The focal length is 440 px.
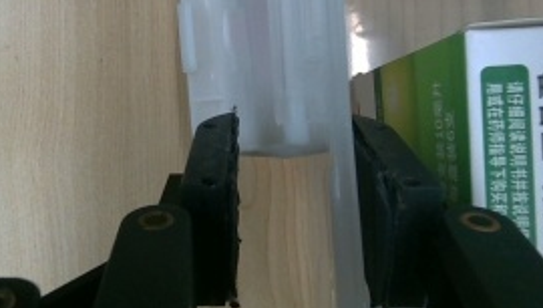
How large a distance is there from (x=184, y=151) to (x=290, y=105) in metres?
0.112

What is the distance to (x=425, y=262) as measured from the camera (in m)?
0.077

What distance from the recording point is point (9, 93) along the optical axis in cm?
17.2

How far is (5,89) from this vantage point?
17.1 cm

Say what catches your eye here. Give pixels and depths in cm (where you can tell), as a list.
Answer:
- latch (188, 39)
- green-and-white medicine carton (531, 162): 8.3 cm

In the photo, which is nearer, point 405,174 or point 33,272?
point 405,174

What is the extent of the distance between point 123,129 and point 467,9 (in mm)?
147

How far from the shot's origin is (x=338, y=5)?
0.260 feet

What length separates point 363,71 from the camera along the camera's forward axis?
176 millimetres

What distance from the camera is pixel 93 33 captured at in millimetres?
171

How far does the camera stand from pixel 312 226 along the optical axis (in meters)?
0.180

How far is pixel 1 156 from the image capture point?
0.174 metres

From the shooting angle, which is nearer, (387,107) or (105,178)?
(387,107)

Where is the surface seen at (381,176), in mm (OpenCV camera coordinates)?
(20, 4, 81)

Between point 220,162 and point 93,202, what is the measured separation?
0.114 m

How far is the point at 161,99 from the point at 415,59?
0.343 feet

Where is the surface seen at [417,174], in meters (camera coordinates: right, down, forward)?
(0.025, 0.003, 0.077)

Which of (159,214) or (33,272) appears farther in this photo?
(33,272)
